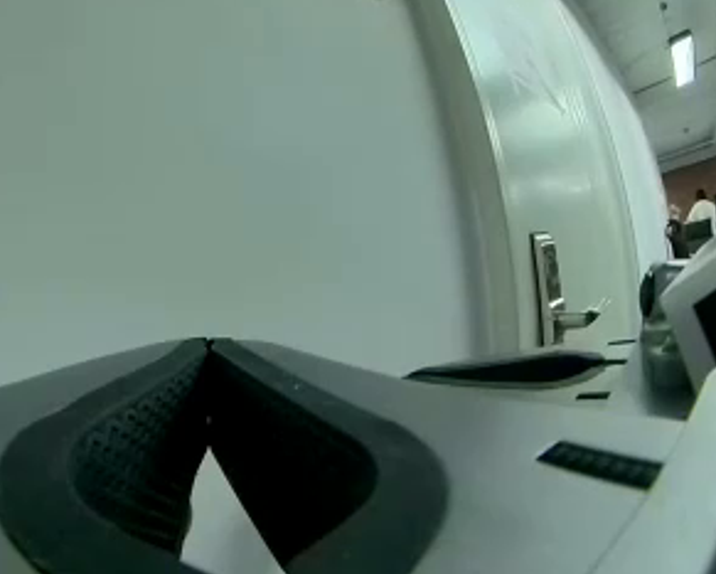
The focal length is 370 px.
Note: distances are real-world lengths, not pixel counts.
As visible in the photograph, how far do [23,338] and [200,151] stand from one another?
0.153 m

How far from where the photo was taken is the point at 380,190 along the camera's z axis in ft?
1.092

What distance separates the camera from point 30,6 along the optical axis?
0.117 m

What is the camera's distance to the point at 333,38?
1.008 ft

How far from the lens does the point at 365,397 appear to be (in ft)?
0.288

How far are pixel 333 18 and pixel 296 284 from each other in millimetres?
263

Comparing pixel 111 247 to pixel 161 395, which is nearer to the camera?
pixel 161 395

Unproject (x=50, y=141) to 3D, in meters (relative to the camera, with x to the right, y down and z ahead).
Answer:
(-0.161, -0.070, 0.141)

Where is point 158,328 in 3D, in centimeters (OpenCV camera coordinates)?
(-10.7, 2.9, 19.4)

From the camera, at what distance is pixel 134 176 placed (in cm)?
17.8

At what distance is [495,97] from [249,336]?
561 mm

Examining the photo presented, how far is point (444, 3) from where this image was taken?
0.436 m

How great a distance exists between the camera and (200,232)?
0.210 m

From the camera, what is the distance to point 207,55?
0.211 metres

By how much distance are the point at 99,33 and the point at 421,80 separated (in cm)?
36.1

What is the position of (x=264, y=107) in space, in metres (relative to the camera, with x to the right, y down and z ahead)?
(-0.063, -0.130, 0.246)

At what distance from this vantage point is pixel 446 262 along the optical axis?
1.318ft

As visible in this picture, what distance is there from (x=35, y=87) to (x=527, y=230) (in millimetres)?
639

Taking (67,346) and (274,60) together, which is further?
(274,60)

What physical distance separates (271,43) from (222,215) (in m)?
0.157

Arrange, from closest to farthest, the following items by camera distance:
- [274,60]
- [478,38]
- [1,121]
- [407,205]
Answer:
[1,121] < [274,60] < [407,205] < [478,38]

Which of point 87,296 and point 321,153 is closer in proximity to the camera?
point 87,296

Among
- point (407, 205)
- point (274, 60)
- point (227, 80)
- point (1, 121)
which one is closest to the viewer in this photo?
point (1, 121)
